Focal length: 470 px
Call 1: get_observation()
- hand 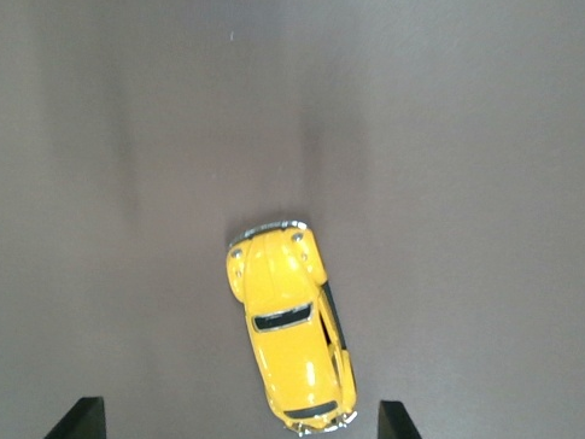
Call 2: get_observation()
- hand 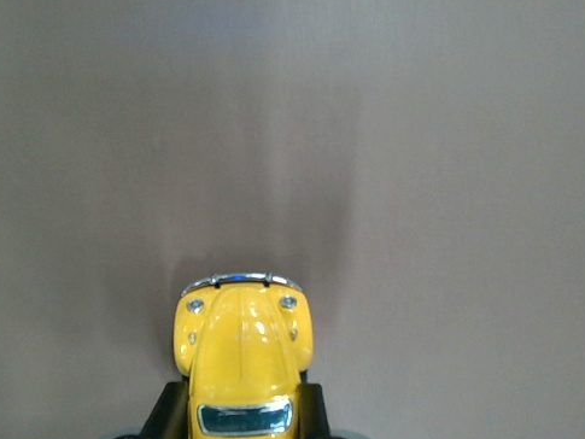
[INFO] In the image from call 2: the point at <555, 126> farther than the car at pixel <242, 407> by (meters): 0.034
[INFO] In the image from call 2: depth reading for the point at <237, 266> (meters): 0.161
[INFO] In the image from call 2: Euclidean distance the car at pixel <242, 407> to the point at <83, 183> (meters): 0.089
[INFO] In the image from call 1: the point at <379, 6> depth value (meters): 0.223
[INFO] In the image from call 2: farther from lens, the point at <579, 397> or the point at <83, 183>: point at <579, 397>
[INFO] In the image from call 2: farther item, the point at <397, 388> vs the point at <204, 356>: point at <397, 388>
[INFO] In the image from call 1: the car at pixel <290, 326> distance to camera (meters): 0.211
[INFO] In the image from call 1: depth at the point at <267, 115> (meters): 0.232
